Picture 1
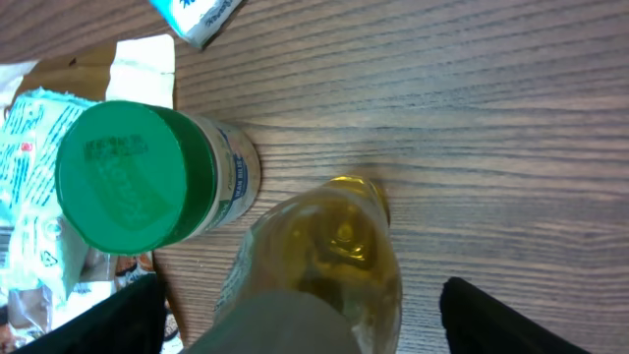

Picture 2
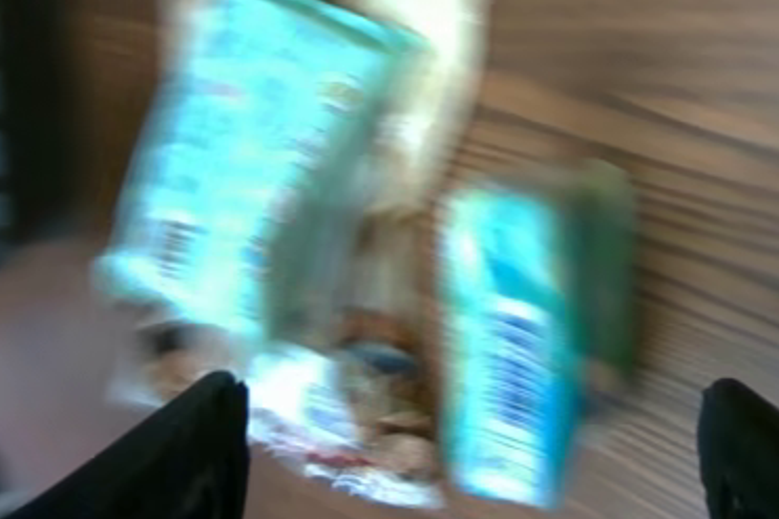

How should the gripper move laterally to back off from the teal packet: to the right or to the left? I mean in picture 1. Right.
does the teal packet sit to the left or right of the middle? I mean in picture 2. Right.
